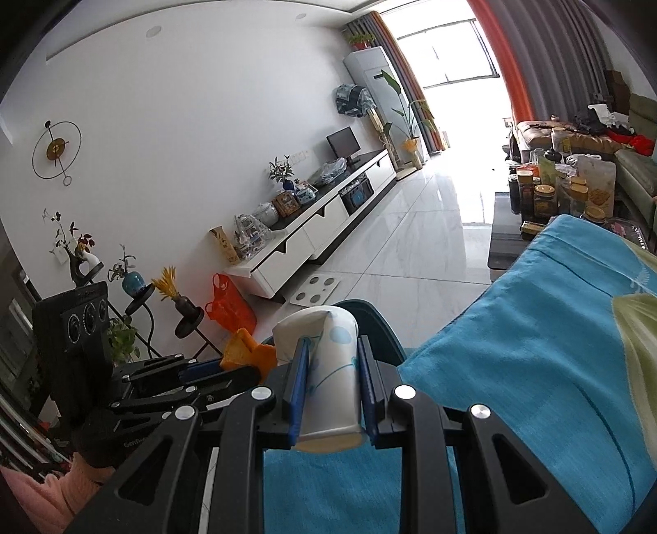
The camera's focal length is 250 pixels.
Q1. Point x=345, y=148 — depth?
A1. 234 cm

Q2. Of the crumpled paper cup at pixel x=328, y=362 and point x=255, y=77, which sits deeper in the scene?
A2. point x=255, y=77

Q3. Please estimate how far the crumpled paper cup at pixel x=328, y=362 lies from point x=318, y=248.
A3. 179 cm

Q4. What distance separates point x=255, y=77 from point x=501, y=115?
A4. 301 cm

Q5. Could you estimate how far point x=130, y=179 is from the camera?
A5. 114 cm

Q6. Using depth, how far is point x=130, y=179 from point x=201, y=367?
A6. 171 cm

